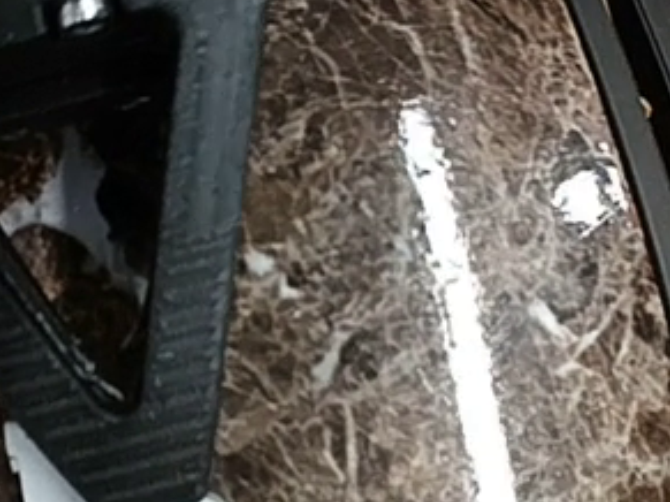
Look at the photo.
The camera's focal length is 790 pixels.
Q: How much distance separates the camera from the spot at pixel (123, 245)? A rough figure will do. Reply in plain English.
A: Measured from the camera, the spot at pixel (123, 245) is 6 inches away.
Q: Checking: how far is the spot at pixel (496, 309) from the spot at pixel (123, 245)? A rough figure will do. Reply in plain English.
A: The spot at pixel (496, 309) and the spot at pixel (123, 245) sit about 3 inches from each other.
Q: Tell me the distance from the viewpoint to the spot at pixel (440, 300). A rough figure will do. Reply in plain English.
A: Measured from the camera, the spot at pixel (440, 300) is 6 inches away.
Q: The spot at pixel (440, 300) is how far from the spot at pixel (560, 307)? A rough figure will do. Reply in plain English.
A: Measured in 3D, the distance from the spot at pixel (560, 307) to the spot at pixel (440, 300) is 1 inch.
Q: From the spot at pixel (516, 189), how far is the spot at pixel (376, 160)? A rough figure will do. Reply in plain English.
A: Taking depth into account, the spot at pixel (516, 189) and the spot at pixel (376, 160) are 1 inch apart.
